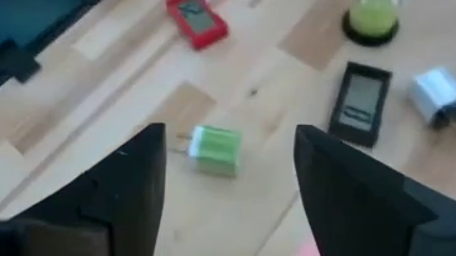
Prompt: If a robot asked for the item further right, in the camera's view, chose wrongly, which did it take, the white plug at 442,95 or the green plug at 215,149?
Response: The green plug

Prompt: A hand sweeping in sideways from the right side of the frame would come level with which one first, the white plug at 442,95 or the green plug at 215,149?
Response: The white plug

